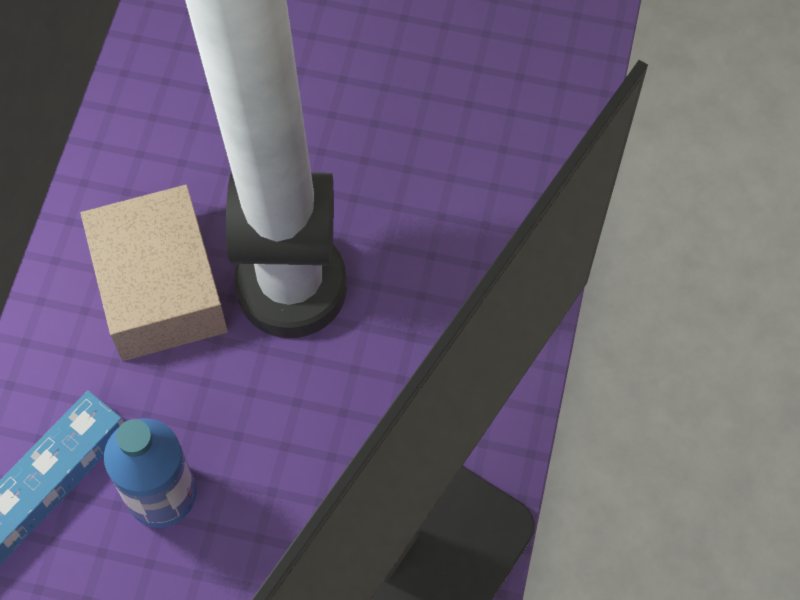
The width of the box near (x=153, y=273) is 0.4 ft.
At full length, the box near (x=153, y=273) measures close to 0.5 ft.
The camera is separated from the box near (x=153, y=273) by 4.8 ft.
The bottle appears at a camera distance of 4.3 ft.
